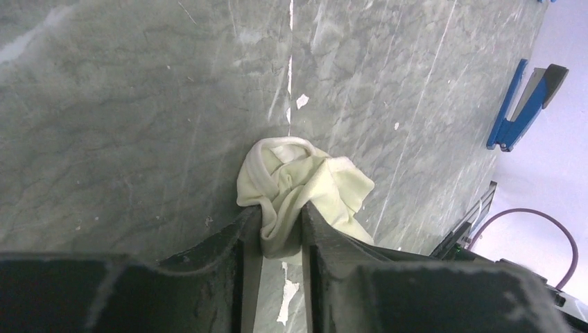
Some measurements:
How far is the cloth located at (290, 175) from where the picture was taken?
0.146 m.
